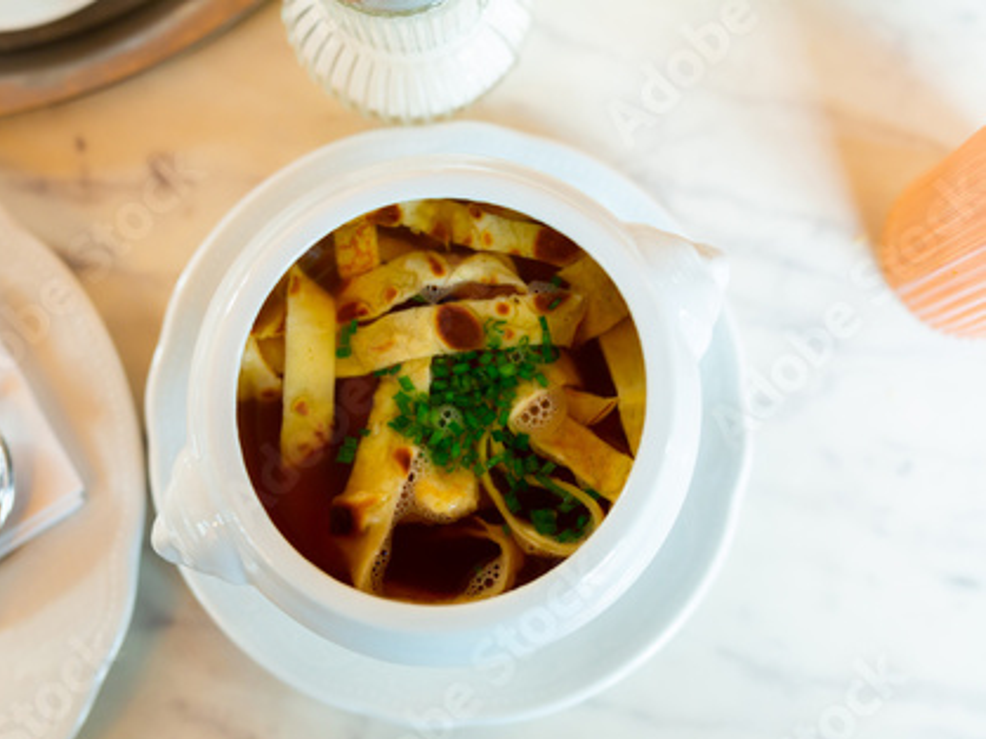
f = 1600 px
* **farther from camera (the white serving plate located at column 496, row 671 vs the bowl handle located at column 196, row 525):** the white serving plate
* **farther from camera (the spot at pixel column 661, row 36 vs the brown broth):** the spot at pixel column 661, row 36
* **the spot at pixel column 798, row 218 depth (from camera):** 498 mm
* **the spot at pixel column 871, row 331 distance to camera:** 496 mm
